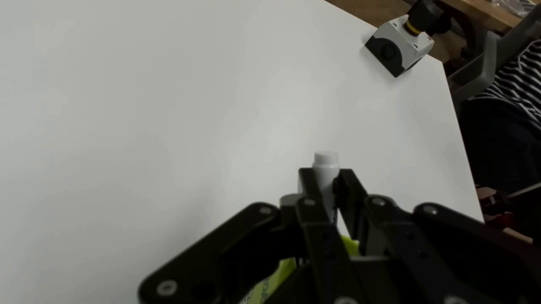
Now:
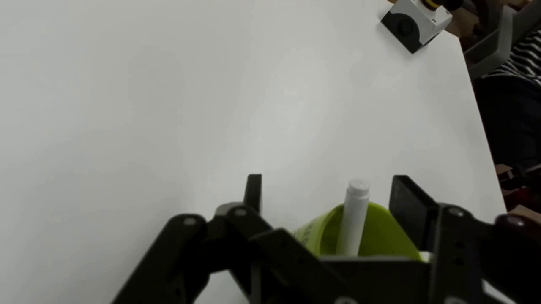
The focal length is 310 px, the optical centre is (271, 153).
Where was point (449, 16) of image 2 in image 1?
[431, 42]
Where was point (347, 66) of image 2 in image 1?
[329, 89]
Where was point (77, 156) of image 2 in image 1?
[39, 180]
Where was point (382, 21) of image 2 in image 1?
[366, 45]
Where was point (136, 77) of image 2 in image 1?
[109, 98]
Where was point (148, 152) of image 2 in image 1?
[117, 177]
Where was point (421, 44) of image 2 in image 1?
[403, 69]
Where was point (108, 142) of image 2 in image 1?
[74, 166]
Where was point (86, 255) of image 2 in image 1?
[40, 288]
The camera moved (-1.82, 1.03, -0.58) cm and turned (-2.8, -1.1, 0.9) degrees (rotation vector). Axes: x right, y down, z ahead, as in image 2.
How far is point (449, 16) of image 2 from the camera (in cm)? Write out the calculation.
Match in image 1: (431, 42)
Lens distortion: small
Without the rotation = (431, 42) rotated by (2.8, 1.1, -0.9) degrees = (440, 21)
Parallax in x = 440 − 449 = -9 px, too small to triangulate
Estimated depth ≈ 51.1 cm
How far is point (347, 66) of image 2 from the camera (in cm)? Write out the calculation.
Match in image 1: (329, 89)
Lens distortion: small
Without the rotation = (329, 89) rotated by (2.8, 1.1, -0.9) degrees = (335, 72)
Parallax in x = 335 − 347 = -12 px
Pixels from centre = 335 − 271 = 64 px
Depth = (focal length × move right − pixels from centre × move ahead) ÷ parallax = (310 × (-1.82) − 64 × (-0.58)) ÷ (-12) = (-564.2 − (-37.12)) ÷ (-12) = -527.08 ÷ (-12) = 43.9 cm
